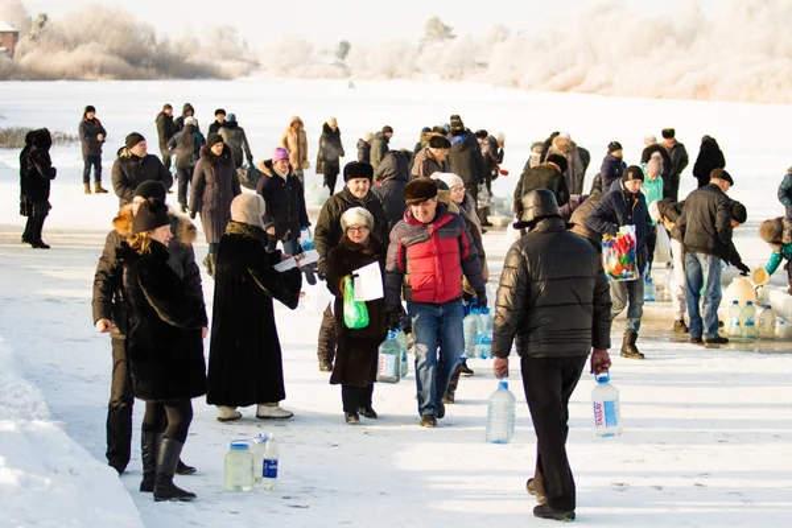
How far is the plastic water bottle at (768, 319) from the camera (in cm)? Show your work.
Endpoints: (767, 305), (765, 338)
True span ~ 31.3 cm
Span in pixels = sqrt((767 - 765)**2 + (338 - 305)**2) = 33 px
Focal length ~ 2210 px
Distance from the camera = focal length * true span / span in pixels = 2210 * 31.3 / 33 = 2096.2 cm
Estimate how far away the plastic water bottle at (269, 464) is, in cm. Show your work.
Endpoints: (273, 434), (268, 489)
True span ~ 28.7 cm
Span in pixels = sqrt((273 - 268)**2 + (489 - 434)**2) = 55 px
Distance from the camera = focal length * true span / span in pixels = 2210 * 28.7 / 55 = 1153.2 cm
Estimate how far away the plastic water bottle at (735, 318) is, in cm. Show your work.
Endpoints: (735, 300), (735, 336)
True span ~ 33.9 cm
Span in pixels = 336 - 300 = 36 px
Distance from the camera = focal length * true span / span in pixels = 2210 * 33.9 / 36 = 2081.1 cm
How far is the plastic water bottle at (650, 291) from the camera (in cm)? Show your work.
Endpoints: (650, 277), (650, 302)
True span ~ 25.5 cm
Span in pixels = 302 - 277 = 25 px
Distance from the camera = focal length * true span / span in pixels = 2210 * 25.5 / 25 = 2254.2 cm
